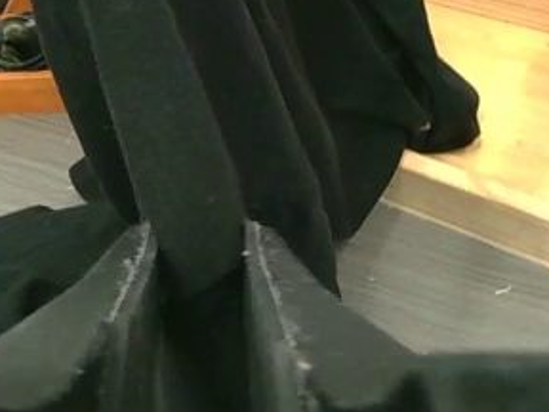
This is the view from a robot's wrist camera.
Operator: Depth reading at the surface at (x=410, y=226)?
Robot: 22.3 inches.
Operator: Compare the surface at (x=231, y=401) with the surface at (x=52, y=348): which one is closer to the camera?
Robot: The surface at (x=52, y=348).
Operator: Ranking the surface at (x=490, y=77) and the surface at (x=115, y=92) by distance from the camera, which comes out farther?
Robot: The surface at (x=490, y=77).
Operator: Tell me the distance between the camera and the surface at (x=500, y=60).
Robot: 25.5 inches.
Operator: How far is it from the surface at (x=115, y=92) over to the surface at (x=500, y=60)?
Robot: 22.7 inches.
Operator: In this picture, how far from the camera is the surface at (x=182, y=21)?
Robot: 5.9 inches.
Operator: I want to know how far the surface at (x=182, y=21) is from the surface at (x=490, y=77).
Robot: 21.0 inches.
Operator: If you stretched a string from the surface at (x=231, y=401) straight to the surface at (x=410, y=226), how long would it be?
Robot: 17.2 inches.
